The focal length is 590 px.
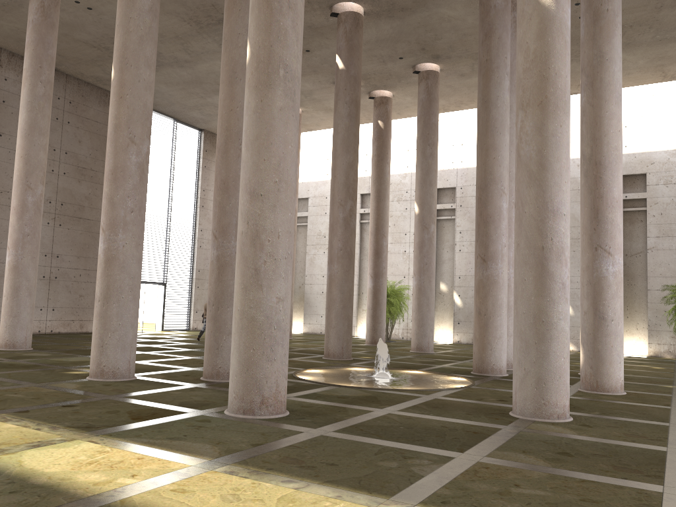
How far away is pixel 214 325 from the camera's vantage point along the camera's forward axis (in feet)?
36.8

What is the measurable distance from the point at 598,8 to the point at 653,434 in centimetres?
884

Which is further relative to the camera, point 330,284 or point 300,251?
point 300,251

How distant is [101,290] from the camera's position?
10.8 metres

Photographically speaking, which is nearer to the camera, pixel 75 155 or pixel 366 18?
pixel 366 18

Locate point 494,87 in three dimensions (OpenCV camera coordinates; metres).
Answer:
(3.89, -4.14, 14.58)

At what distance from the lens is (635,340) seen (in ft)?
77.2

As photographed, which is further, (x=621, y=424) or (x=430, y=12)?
(x=430, y=12)

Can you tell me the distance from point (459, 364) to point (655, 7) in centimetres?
1180

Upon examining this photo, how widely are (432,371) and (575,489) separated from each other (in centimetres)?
909

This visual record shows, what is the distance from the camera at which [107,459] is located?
5.47 metres

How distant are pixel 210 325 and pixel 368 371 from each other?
426 centimetres

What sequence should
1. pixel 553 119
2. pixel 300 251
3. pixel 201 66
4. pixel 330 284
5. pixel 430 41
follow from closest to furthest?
pixel 553 119, pixel 330 284, pixel 430 41, pixel 201 66, pixel 300 251

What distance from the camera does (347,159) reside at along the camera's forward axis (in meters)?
17.1

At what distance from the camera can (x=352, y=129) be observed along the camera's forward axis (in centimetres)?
1718

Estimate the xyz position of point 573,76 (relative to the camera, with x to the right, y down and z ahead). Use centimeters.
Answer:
(891, -669, 2217)

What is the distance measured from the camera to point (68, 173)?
78.3 ft

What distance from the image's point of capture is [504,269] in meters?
14.2

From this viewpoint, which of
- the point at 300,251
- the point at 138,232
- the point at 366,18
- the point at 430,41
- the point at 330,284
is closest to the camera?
the point at 138,232

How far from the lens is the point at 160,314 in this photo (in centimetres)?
2805

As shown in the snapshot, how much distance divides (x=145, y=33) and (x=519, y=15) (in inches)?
272

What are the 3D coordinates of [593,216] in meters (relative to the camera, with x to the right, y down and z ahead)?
(5.17, -0.75, 11.83)

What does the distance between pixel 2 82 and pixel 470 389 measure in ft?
66.1
